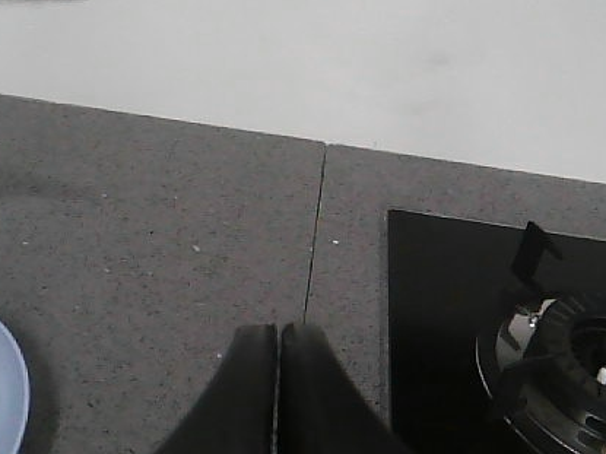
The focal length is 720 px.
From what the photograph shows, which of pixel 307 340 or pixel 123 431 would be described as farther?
pixel 123 431

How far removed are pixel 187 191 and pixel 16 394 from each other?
0.26m

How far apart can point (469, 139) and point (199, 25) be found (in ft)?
0.92

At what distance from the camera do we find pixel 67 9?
662mm

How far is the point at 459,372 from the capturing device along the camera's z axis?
49.8cm

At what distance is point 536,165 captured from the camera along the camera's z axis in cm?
71.4

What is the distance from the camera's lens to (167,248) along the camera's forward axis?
1.862 ft

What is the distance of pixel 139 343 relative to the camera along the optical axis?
0.49 meters

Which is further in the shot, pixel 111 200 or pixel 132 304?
pixel 111 200

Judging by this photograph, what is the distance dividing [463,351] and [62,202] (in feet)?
1.12

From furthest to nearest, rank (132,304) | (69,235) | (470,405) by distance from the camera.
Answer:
1. (69,235)
2. (132,304)
3. (470,405)

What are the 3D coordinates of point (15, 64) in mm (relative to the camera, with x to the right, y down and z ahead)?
(-285, -161, 702)

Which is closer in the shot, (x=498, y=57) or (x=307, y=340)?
(x=307, y=340)

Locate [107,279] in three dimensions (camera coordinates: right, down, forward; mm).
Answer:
(-144, 39, 531)

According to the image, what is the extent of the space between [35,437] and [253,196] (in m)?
0.28

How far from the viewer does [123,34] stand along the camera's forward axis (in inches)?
26.49

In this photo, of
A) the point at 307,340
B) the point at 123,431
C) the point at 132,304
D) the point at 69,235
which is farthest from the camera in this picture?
the point at 69,235

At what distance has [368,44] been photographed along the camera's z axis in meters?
0.66

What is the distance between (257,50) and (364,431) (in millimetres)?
617

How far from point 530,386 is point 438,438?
7.3 cm

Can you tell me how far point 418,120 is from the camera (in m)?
0.70

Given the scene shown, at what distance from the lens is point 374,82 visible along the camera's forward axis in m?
0.68

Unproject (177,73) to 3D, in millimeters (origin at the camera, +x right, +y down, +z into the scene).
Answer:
(-122, -150, 692)
